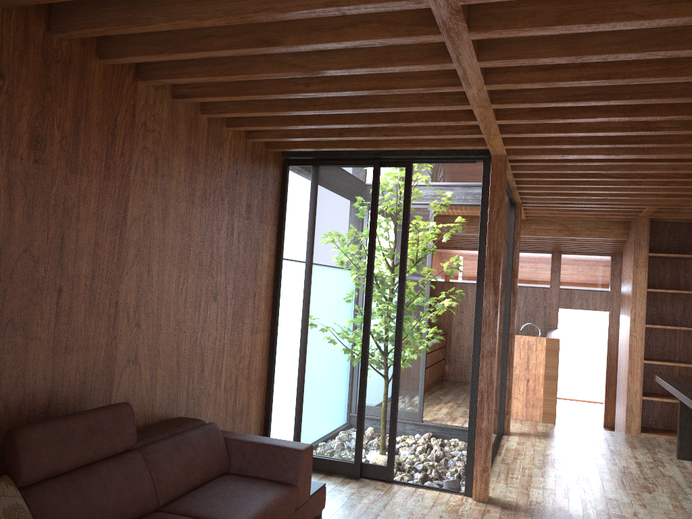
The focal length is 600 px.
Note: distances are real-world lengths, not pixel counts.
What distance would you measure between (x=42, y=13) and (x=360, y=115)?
5.53ft

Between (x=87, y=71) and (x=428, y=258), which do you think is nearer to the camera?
(x=87, y=71)

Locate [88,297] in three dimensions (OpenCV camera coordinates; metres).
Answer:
(-1.21, 0.15, 2.72)

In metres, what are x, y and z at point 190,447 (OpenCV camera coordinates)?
(-0.82, 0.92, 2.99)

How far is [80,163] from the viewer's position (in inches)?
103

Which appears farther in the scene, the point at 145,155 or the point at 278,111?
the point at 278,111

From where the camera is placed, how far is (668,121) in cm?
324

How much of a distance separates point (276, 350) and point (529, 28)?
3042 millimetres

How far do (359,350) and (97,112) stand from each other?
2368 mm

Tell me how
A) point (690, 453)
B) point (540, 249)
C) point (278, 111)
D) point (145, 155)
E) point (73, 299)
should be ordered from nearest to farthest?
1. point (73, 299)
2. point (145, 155)
3. point (278, 111)
4. point (690, 453)
5. point (540, 249)

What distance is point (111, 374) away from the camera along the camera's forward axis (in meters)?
2.88

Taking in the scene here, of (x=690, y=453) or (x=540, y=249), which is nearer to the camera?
(x=690, y=453)

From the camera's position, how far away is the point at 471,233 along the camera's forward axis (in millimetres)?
7394

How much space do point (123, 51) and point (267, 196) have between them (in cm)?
179

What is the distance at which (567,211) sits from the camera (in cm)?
634

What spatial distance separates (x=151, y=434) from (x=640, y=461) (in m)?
4.26

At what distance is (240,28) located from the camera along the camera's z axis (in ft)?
8.14

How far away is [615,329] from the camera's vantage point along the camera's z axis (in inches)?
343

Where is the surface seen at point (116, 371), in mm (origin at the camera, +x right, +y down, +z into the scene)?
(-1164, 527, 2914)

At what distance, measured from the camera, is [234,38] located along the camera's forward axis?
8.16 feet

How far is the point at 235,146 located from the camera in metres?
3.88

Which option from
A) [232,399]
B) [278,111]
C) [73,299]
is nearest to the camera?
[73,299]

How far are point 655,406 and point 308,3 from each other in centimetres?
622
